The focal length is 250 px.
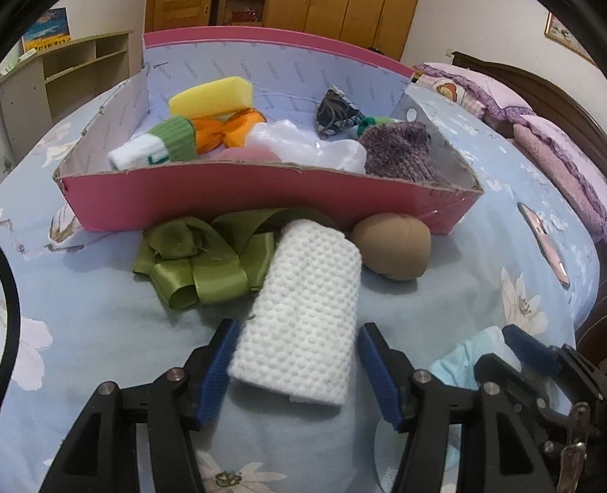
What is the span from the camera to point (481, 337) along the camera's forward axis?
116mm

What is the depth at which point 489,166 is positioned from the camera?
376mm

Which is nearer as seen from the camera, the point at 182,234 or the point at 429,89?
the point at 182,234

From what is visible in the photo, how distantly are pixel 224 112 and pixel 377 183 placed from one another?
0.386 ft

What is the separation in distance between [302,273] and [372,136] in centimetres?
10.5

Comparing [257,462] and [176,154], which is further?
[176,154]

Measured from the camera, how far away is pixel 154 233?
0.113 meters

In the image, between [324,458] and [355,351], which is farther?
[355,351]

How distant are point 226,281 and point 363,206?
82mm

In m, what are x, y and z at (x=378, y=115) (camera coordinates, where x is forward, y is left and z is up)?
(0.255, -0.088, 0.155)

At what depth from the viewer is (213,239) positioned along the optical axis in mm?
117

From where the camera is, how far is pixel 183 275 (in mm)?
107

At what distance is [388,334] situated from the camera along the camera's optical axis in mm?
120

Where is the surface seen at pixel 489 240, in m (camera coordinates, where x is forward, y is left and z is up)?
(0.189, -0.177, 0.009)

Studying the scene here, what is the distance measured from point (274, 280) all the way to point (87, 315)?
0.100 m

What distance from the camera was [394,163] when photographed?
14.7 cm

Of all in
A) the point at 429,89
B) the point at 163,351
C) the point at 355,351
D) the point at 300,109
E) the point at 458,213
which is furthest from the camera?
the point at 429,89

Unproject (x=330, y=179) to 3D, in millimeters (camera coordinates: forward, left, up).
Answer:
(114, -13, 31)

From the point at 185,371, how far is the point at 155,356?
0.030 metres

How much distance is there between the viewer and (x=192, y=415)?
5.6 centimetres

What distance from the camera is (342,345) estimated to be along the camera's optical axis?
0.314 feet

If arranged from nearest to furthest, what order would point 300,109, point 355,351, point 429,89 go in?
point 355,351 → point 300,109 → point 429,89

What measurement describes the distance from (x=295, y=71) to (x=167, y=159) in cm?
17.0
